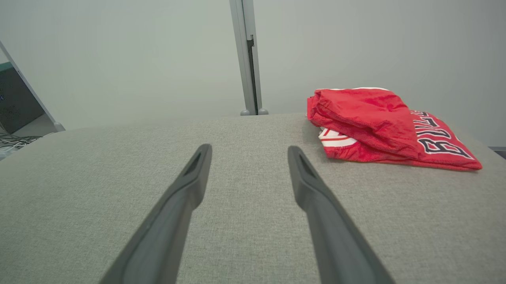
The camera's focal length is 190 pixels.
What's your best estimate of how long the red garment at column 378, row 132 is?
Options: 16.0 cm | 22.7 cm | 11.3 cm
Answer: 22.7 cm
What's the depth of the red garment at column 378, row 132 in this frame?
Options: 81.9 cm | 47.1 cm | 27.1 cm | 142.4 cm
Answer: 27.1 cm
